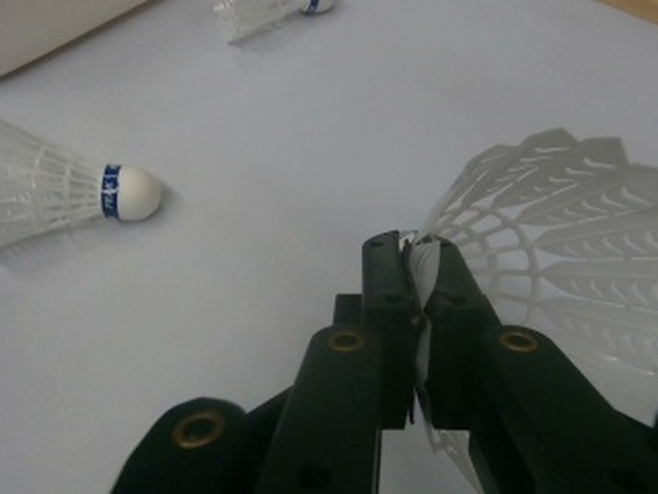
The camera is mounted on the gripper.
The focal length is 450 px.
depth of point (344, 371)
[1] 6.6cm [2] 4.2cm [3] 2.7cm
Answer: 1
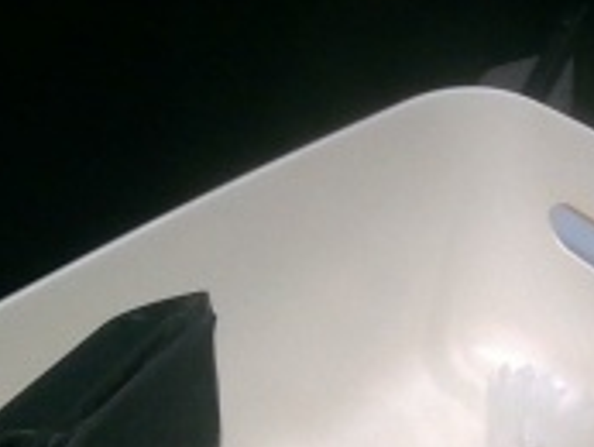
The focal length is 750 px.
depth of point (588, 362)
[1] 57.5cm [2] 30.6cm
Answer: 2
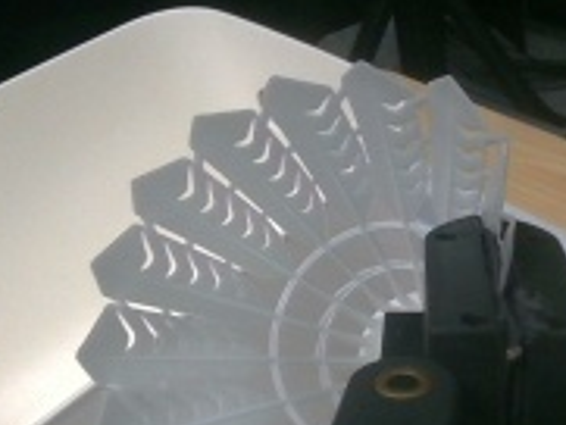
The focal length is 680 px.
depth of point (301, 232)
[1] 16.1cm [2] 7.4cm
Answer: 1
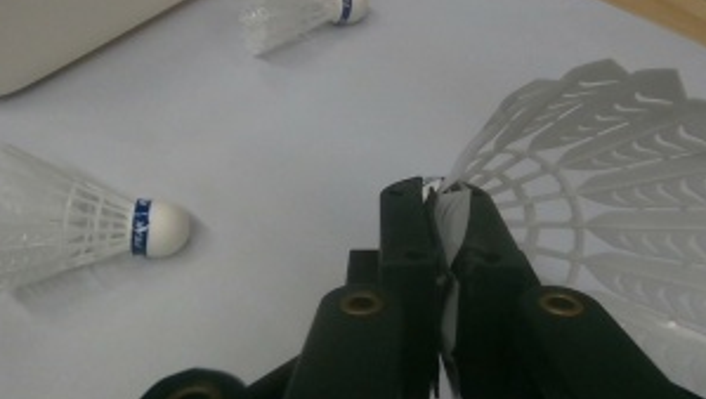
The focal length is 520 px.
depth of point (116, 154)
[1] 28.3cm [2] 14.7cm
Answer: 1
